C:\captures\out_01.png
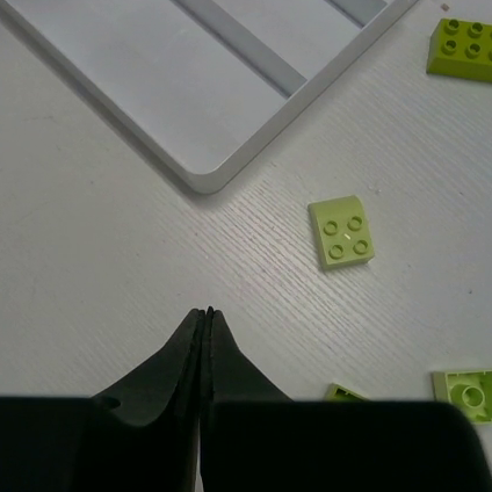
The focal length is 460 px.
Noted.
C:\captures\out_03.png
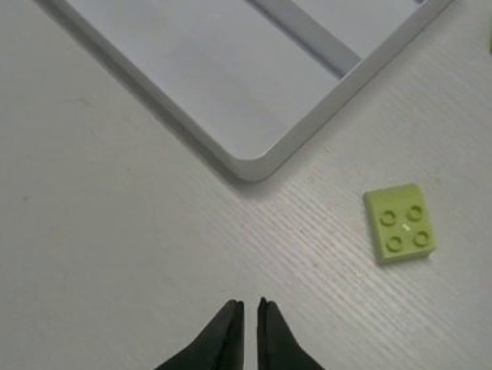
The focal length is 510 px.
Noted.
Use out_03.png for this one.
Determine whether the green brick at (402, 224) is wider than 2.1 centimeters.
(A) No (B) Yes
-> B
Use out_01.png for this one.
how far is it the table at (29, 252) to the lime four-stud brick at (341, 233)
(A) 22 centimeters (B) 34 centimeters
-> A
